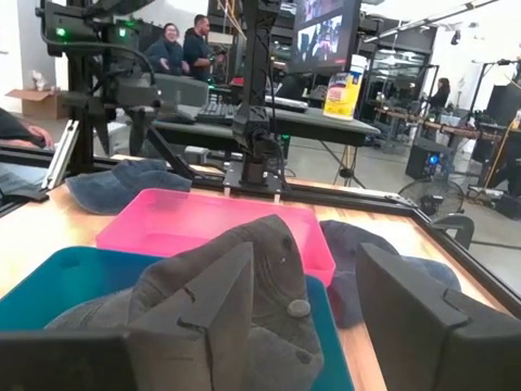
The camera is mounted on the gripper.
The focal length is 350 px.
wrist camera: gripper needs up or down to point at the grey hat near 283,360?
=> Should be down.
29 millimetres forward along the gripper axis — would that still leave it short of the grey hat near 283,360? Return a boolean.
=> true
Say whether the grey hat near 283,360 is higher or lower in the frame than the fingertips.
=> In the frame, the grey hat near 283,360 appears lower than the fingertips.
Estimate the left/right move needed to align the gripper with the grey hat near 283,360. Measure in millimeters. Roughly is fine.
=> 7 millimetres left to line up with the grey hat near 283,360.
